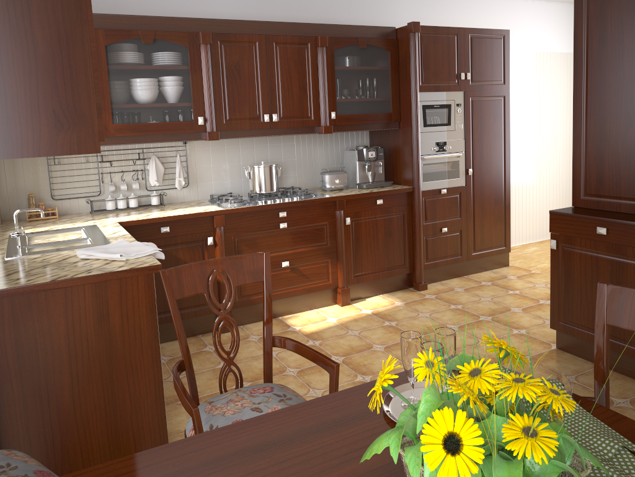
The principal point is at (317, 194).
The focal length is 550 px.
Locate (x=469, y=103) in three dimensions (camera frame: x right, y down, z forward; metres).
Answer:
(1.23, -0.74, 4.44)

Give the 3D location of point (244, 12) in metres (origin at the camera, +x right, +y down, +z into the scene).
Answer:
(-0.54, -1.36, 4.10)

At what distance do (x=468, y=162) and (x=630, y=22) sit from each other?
1936 millimetres

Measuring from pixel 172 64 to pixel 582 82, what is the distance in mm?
2388

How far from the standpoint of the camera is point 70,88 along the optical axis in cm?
196

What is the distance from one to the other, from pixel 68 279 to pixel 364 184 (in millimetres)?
2584

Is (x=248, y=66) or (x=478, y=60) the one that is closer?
(x=248, y=66)

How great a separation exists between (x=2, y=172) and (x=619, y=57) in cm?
360

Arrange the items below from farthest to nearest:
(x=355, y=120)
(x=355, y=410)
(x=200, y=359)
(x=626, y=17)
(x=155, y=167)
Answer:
(x=355, y=120)
(x=155, y=167)
(x=200, y=359)
(x=626, y=17)
(x=355, y=410)

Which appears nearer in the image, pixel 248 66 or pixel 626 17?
pixel 626 17

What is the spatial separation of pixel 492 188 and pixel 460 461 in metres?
4.21

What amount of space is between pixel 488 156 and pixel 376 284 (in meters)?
1.45

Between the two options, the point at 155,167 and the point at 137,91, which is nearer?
the point at 137,91

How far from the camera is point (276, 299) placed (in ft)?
12.4

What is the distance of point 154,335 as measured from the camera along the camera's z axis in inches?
85.0

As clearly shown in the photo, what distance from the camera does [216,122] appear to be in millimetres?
3598

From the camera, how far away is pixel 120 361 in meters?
2.11

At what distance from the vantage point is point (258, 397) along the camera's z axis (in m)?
1.47

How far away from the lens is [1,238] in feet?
9.38

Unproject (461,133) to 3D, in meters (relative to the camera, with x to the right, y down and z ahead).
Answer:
(1.16, -0.49, 4.43)

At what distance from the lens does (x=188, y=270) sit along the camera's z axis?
159 cm

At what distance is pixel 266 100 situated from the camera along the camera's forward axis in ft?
12.3

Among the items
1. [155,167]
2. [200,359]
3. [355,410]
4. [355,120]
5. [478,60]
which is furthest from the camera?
[478,60]
